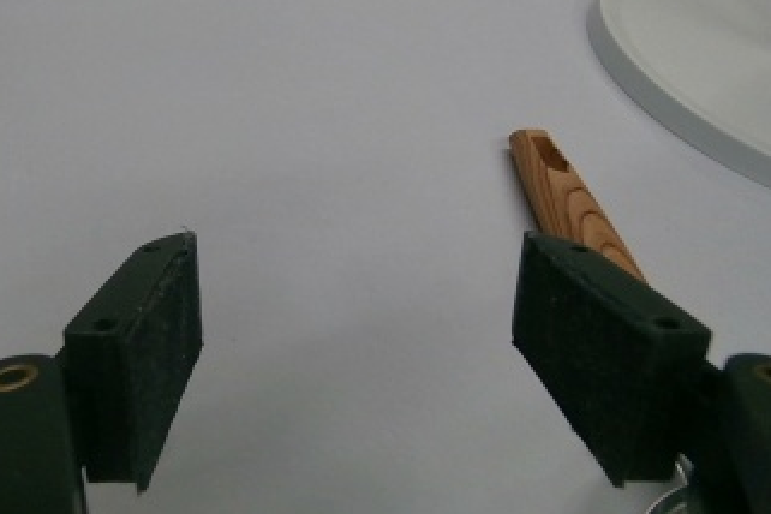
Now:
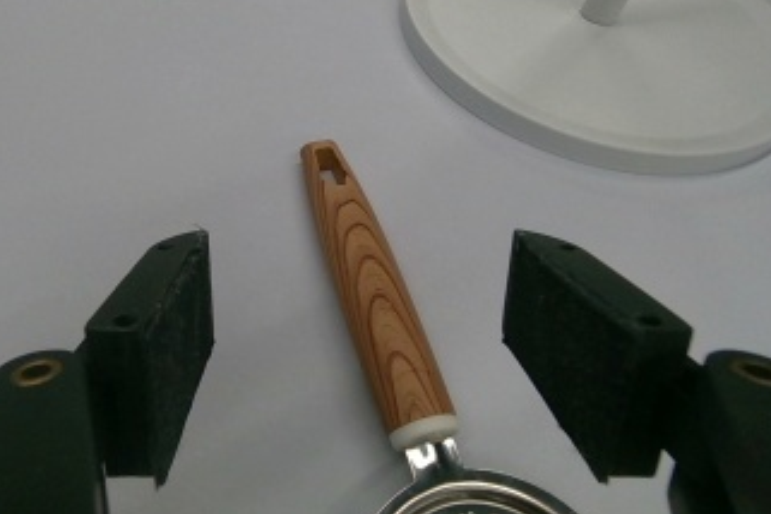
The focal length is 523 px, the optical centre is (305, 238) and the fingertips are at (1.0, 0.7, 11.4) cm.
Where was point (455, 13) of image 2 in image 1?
[652, 35]
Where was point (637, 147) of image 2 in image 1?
out of view
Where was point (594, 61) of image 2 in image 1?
out of view
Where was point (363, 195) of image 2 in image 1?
[585, 186]
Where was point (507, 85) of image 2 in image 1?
[718, 110]
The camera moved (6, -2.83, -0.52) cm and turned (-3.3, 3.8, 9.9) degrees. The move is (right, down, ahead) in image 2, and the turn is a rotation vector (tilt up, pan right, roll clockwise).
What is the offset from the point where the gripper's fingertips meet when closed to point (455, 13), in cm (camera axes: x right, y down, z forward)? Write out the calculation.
Same point in image 1: (652, 35)
Lens distortion: small
Without the rotation = (652, 35) rotated by (3.3, -3.8, -9.9) degrees = (571, -45)
Parallax in x = 571 − 455 = 116 px
Pixels from centre = 571 − 305 = 266 px
Depth = (focal length × move right − pixels from centre × move ahead) ÷ parallax = (523 × 6 − 266 × (-0.52)) ÷ 116 = (3138 − (-138.32)) ÷ 116 = 3276.32 ÷ 116 = 28.2 cm
Right of the camera = (x − centre x) × depth ÷ focal length = (455 − 305) × 28.2 ÷ 523 = 8.1 cm
Down from the camera = (y − centre y) × depth ÷ focal length = (13 − 238) × 28.2 ÷ 523 = -12.1 cm
Offset = (right, down, depth) − fingertips = (8.1, -12.1, 28.2) − (1.0, 0.7, 11.4) = (7.1, -12.8, 16.8) cm
Would closing now pinch that exact spot? no
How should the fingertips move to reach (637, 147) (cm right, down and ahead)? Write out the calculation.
Same point in image 1: out of view, so can't triangulate
Estimated depth ≈ 22.0 cm
Right of the camera ≈ 14.1 cm
Down from the camera ≈ -3.9 cm
Offset = (right, down, depth) − fingertips = (14.1, -3.9, 22.0) − (1.0, 0.7, 11.4) = (13.1, -4.6, 10.6) cm
Would closing now pinch that exact spot? no
